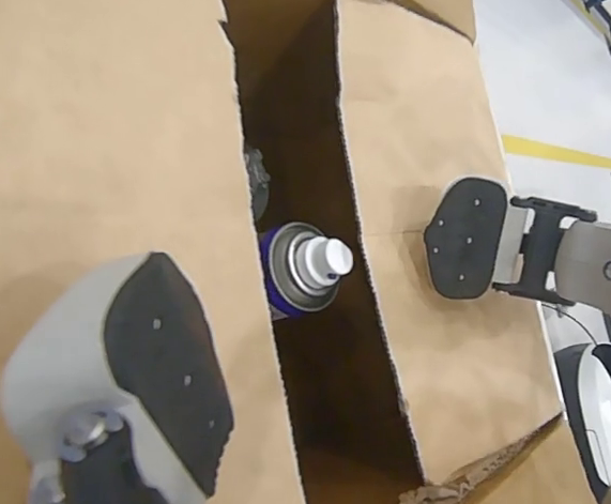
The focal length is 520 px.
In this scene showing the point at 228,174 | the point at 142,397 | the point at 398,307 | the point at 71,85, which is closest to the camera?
the point at 142,397

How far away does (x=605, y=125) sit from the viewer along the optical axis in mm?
4066

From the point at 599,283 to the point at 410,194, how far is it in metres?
0.10

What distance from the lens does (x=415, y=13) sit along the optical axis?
270 millimetres

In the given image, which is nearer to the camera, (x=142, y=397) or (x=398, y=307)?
(x=142, y=397)

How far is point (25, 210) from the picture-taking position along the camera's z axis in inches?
4.89

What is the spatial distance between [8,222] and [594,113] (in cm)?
462.6

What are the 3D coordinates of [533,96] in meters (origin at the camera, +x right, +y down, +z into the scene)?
(1.364, -0.944, 2.928)

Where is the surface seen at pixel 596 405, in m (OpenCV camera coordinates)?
(1.050, 0.560, 1.688)

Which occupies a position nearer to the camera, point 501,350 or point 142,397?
point 142,397

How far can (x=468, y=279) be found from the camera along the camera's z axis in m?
0.24

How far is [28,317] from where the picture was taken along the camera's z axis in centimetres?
12.1

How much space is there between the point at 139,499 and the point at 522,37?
3.55 m

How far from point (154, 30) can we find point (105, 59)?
1.9 centimetres

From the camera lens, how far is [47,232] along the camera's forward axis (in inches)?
5.00

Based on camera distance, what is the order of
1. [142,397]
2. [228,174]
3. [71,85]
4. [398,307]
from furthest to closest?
[398,307], [228,174], [71,85], [142,397]

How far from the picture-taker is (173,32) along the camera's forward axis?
159 mm

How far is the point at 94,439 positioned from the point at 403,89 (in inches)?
8.72

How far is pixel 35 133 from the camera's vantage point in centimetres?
12.9

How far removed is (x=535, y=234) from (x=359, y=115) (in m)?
0.10

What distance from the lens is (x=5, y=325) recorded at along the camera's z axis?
118 millimetres

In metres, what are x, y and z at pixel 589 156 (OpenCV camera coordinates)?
(2.050, -0.704, 3.454)
